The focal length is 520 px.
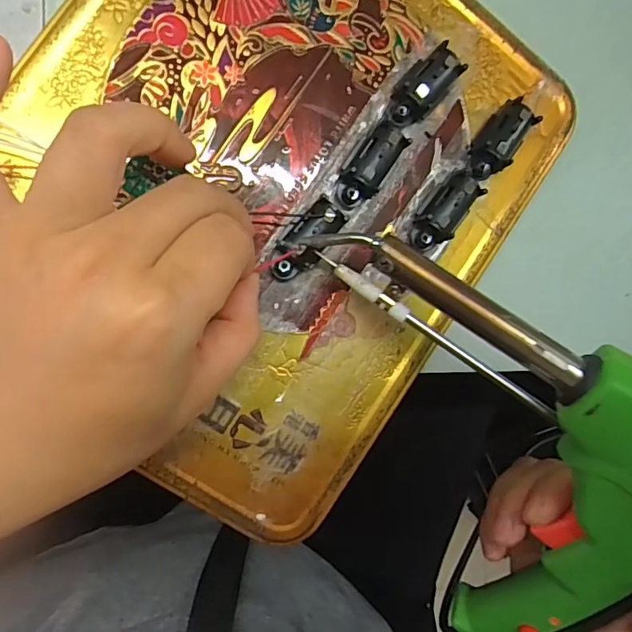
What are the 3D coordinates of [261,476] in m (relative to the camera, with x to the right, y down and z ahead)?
(-0.022, 0.065, 0.211)

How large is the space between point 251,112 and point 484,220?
108 mm

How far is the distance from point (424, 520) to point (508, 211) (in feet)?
0.845

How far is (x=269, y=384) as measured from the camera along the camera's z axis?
0.210m

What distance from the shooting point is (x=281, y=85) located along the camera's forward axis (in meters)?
0.206

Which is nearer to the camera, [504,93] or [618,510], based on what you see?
[618,510]

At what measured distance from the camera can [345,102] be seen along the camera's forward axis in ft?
0.695

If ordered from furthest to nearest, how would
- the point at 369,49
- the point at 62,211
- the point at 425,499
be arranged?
the point at 425,499 → the point at 369,49 → the point at 62,211

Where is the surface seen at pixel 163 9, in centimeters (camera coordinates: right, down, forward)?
(-5.7, -11.5, 19.6)

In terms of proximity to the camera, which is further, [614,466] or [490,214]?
[490,214]

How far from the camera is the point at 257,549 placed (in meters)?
0.345

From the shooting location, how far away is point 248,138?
0.204 m

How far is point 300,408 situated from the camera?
21.3 centimetres

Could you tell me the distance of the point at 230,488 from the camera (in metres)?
0.209

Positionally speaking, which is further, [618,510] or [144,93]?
[144,93]

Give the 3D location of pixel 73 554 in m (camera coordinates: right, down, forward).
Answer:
(-0.154, 0.151, 0.330)

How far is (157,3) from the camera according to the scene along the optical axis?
195 mm

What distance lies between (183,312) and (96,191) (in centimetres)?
3.8

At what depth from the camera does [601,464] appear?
17.1 cm

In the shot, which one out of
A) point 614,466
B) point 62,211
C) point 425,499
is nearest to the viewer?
point 62,211

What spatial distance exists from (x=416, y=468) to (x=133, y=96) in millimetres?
320
